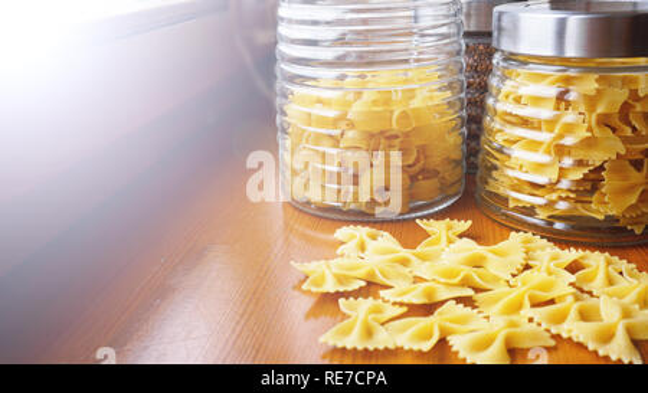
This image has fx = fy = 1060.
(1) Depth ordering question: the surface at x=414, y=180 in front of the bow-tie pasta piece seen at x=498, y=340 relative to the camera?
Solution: no
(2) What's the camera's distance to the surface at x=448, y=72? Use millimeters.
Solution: about 545 millimeters
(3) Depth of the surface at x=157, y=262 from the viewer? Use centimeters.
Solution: about 49.4 centimeters
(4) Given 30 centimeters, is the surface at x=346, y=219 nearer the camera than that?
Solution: no
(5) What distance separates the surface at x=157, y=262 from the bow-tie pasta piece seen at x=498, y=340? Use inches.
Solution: about 6.6 inches
